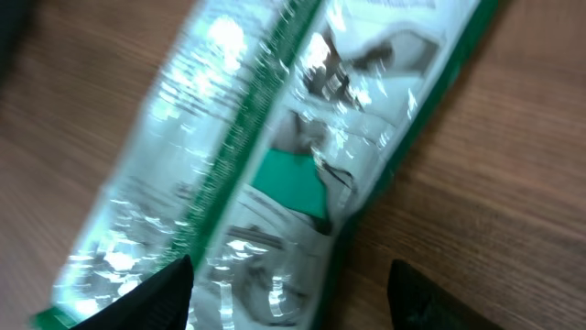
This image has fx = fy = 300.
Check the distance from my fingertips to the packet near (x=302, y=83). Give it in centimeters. 7.8
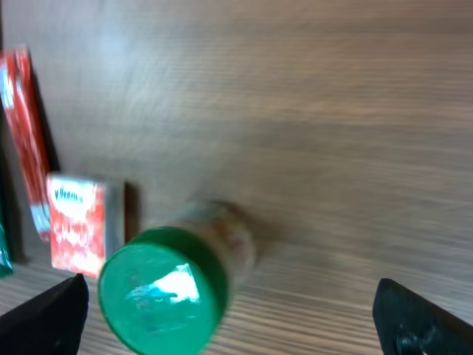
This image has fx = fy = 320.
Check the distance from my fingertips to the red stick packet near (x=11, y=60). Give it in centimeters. 26.7
